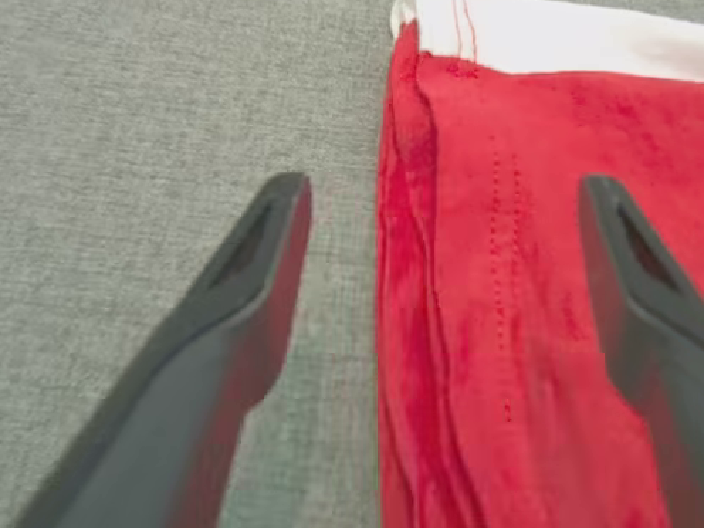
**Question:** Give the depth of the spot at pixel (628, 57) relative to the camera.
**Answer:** about 0.174 metres

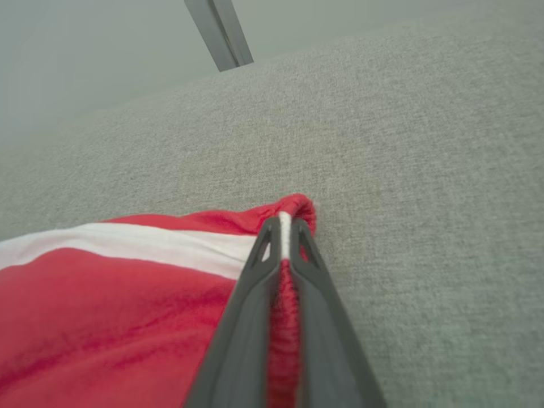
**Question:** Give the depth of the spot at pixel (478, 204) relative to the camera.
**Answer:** about 0.104 metres

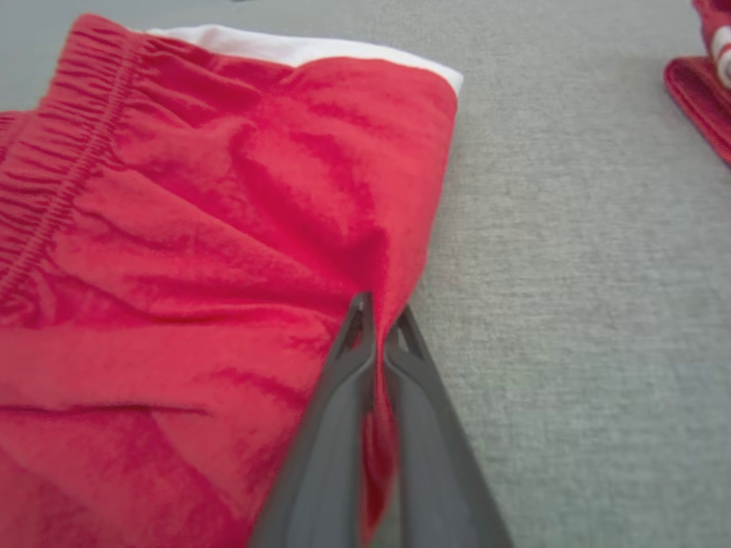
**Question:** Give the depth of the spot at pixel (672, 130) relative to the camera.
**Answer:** about 0.143 metres

